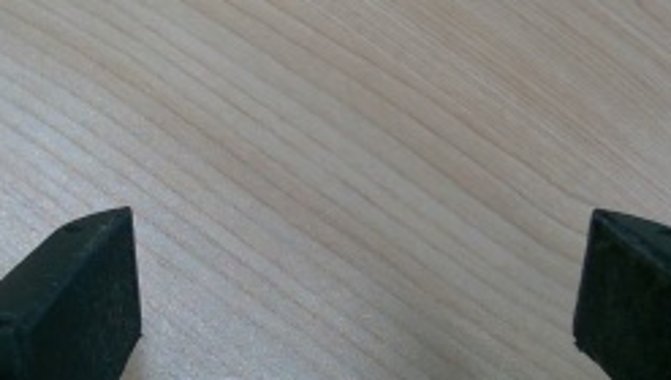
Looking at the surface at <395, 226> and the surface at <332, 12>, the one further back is the surface at <332, 12>.
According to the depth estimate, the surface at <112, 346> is 8.2 cm from the camera.
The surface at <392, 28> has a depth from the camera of 17.1 cm.
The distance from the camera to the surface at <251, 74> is 15.0 cm.
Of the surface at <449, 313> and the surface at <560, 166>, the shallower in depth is the surface at <449, 313>.
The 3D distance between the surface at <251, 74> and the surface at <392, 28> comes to 4.6 cm.
